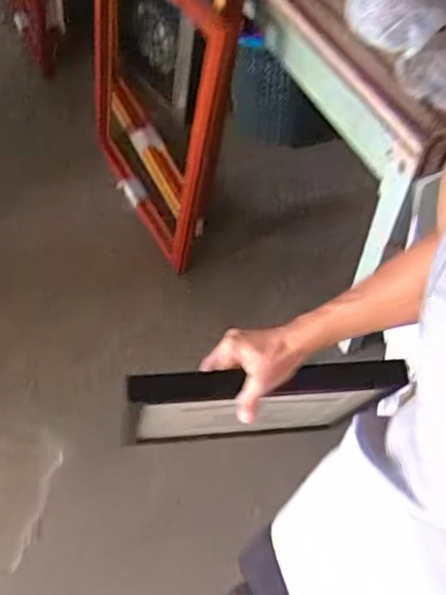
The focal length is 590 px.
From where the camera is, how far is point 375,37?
0.95 metres

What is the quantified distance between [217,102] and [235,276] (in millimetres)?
564

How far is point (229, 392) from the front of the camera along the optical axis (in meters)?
0.63

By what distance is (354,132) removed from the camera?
108.9 cm

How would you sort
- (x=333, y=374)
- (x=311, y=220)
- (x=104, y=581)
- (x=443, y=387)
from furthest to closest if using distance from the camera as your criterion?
(x=311, y=220) > (x=104, y=581) > (x=333, y=374) > (x=443, y=387)

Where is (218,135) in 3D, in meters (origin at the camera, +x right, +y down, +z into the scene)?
(-0.012, -0.447, 1.626)

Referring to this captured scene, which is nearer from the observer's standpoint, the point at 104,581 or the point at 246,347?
the point at 246,347

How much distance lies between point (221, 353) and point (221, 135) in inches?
43.38

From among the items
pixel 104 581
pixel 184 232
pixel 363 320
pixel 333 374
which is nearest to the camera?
pixel 363 320

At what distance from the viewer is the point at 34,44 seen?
7.122 ft

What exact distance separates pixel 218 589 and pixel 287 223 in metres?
1.05

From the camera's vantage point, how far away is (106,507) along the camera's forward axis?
1411 millimetres

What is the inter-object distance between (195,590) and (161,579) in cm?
8.1

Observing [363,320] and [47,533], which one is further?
[47,533]

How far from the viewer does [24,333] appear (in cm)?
165.6

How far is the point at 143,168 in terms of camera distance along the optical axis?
5.664 feet

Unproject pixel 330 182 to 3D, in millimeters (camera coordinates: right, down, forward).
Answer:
(331, -358, 1849)

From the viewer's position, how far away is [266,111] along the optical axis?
164.7 cm

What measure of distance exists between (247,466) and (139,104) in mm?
1314

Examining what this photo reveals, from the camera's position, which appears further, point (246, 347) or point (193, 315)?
point (193, 315)

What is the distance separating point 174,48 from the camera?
1909 mm

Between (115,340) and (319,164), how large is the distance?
0.82 metres

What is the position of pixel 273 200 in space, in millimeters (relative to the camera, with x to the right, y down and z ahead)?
(153, -300, 1823)
